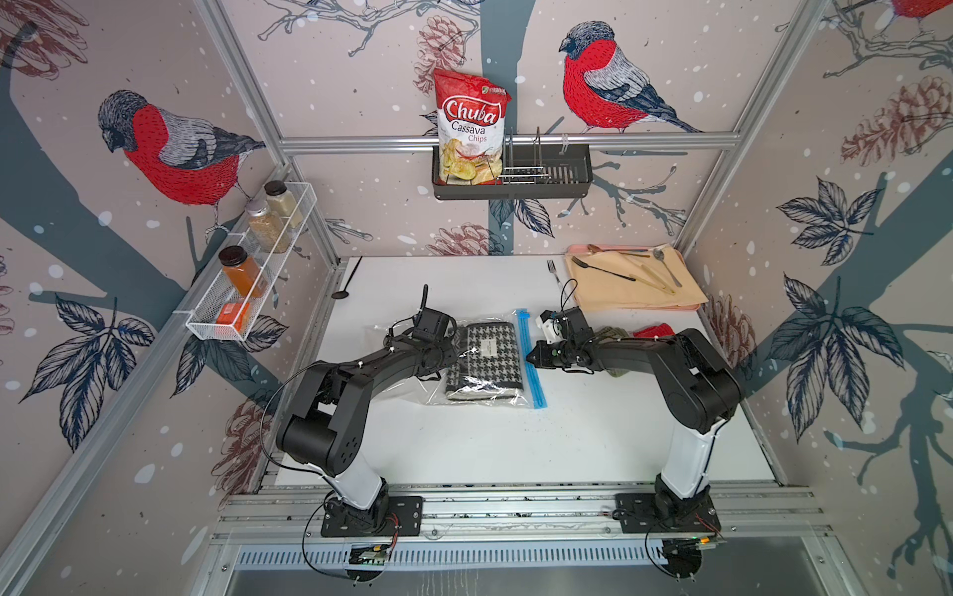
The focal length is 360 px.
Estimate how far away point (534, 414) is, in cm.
88.3
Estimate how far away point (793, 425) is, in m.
0.816
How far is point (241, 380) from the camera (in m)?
0.830
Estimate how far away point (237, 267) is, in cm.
67.0
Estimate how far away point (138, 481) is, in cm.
58.6
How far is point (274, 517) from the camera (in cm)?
76.4
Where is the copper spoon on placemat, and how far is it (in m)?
(592, 249), 1.242 m
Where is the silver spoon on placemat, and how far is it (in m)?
(658, 254), 1.229 m
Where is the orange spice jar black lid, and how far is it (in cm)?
(243, 275), 68.0 cm
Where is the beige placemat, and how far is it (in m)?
(653, 276), 1.172 m
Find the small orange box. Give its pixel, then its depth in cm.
(233, 313), 68.3 cm
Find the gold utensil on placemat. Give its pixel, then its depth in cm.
(661, 284), 115.2 cm
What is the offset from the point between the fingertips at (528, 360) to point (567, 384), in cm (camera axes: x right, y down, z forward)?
9.3, 4.9, -5.5
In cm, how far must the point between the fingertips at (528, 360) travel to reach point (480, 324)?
16.5
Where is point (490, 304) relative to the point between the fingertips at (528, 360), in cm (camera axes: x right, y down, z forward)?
-10.2, -14.8, 10.9
